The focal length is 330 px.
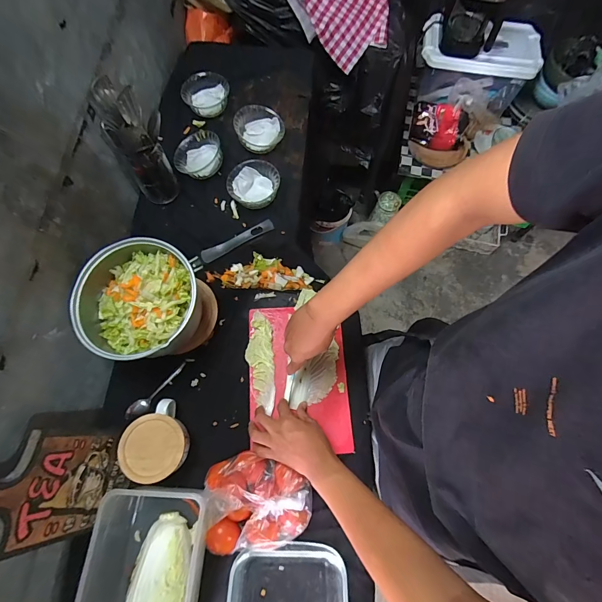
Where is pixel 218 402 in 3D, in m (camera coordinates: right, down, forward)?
(-0.156, 0.191, 0.620)

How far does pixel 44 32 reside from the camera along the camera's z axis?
1.477 ft

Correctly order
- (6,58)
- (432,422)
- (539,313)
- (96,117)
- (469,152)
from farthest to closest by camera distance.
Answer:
(469,152), (96,117), (6,58), (432,422), (539,313)

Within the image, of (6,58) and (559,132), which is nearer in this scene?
(559,132)

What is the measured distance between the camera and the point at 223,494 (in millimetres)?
512

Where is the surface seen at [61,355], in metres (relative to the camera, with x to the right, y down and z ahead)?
(-0.372, 0.084, 0.513)

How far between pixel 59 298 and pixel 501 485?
23.94 inches

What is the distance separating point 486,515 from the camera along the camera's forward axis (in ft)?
0.932

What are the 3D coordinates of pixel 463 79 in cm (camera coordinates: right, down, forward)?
(56.5, -77.1, 115.2)

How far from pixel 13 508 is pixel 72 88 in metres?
0.581

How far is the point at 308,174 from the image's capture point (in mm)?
1432

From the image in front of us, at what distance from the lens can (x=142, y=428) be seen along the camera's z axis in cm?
53.0

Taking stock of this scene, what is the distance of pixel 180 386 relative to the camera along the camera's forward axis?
62.2 centimetres

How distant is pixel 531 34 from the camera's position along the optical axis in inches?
45.78

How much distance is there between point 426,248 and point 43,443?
0.528 m

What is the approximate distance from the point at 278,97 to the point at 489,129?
894 millimetres

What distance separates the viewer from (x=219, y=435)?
0.597 metres

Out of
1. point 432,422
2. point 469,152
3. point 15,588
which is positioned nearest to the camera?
point 432,422

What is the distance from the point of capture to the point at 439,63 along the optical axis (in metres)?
1.108

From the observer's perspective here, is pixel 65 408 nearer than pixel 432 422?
No

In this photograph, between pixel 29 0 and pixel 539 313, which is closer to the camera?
pixel 539 313

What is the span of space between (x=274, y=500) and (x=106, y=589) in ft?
0.956

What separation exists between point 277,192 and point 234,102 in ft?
1.056
